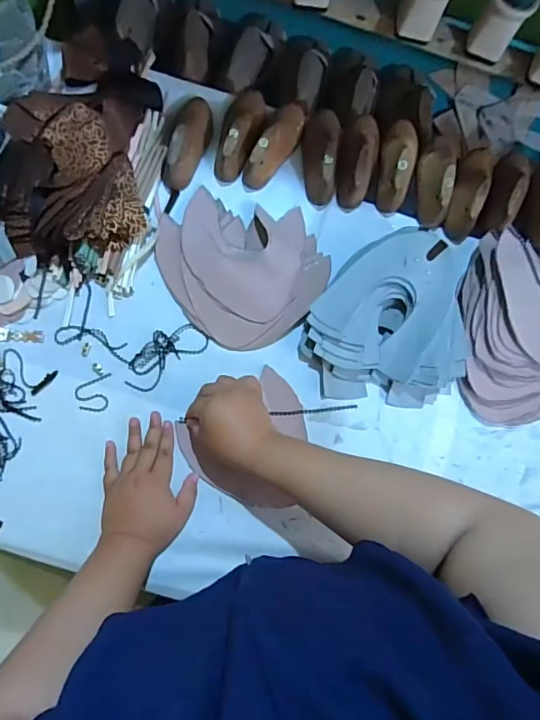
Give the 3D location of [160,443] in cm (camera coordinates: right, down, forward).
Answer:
(-13.9, 10.6, 57.0)

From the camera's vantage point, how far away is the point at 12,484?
0.543m

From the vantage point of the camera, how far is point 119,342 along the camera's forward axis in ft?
1.996

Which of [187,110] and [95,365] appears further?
[187,110]

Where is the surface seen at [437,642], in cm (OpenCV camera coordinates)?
(8.9, 15.1, 24.4)

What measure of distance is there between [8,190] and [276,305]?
359 mm

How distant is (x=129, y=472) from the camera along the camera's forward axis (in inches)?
21.30

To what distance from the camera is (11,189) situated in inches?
22.41

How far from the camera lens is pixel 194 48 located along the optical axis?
0.767 meters

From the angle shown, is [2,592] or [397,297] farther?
[2,592]

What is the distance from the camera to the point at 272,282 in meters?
0.643

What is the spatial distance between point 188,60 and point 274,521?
2.284 feet

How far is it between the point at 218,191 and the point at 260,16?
1.394 ft

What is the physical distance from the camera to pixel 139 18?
785mm

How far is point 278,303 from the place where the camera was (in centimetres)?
63.5

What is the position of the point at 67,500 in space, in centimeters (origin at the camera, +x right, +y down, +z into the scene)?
(-25.2, 17.4, 54.3)

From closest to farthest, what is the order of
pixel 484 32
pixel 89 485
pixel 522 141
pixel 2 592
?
pixel 89 485 < pixel 484 32 < pixel 522 141 < pixel 2 592

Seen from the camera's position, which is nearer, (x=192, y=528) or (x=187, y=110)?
(x=192, y=528)

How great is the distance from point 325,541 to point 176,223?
1.521 feet

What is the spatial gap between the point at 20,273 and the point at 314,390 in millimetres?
415

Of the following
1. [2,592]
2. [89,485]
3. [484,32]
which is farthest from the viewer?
[2,592]

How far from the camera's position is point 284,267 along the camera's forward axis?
25.69 inches

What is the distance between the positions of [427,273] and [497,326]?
0.110 meters
